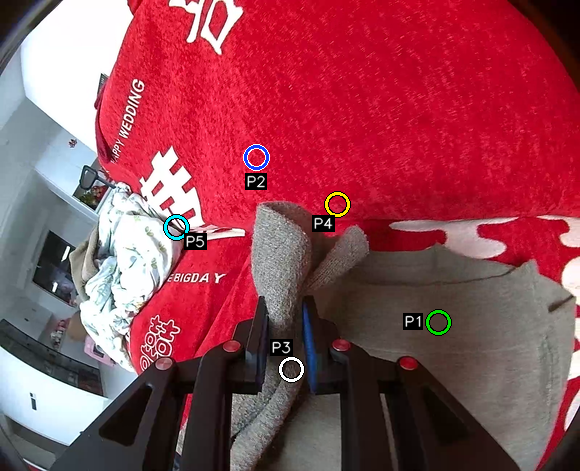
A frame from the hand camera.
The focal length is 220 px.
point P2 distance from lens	9.5 inches
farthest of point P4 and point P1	point P4
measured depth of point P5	24.1 inches
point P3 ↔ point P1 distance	5.7 inches
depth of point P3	4.3 inches
